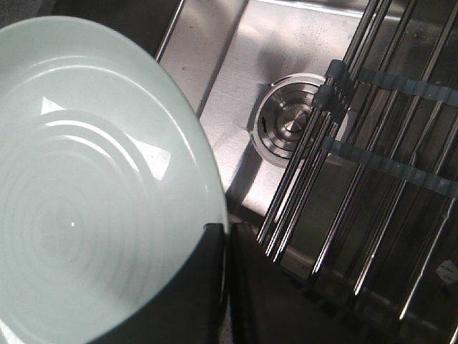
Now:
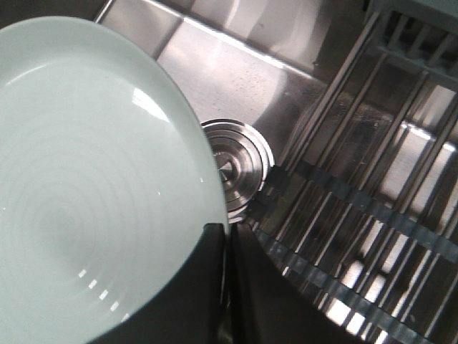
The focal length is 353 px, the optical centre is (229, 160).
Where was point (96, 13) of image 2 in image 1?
[172, 13]
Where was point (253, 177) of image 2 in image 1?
hidden
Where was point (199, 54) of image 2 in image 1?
[262, 23]
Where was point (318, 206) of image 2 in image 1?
[385, 105]
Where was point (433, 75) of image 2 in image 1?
out of view
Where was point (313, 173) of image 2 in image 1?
[375, 77]
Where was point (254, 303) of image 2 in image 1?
on the gripper
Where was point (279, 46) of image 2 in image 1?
out of view
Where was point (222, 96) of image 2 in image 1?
[288, 54]
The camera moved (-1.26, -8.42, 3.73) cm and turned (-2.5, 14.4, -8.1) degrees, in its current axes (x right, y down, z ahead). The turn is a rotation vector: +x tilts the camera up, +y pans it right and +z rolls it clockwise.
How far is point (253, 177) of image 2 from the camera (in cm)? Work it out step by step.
Match in image 1: hidden, so can't triangulate
Depth by eye ~ 43.9 cm
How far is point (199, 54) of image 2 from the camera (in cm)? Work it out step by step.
Match in image 1: (262, 23)
Lens distortion: small
With the camera's turn undone = (262, 23) rotated by (2.5, -14.4, 8.1) degrees = (193, 5)
Parallax in y = 5 - 54 = -49 px
Pixels from centre = 5 - 160 = -155 px
Depth = (focal length * move down - pixels from centre * move ahead) / parallax = (353 * (-8.42) - (-155) * 3.73) / (-49) = (-2972.26 - (-578.15)) / (-49) = -2394.11 / (-49) = 48.9 cm
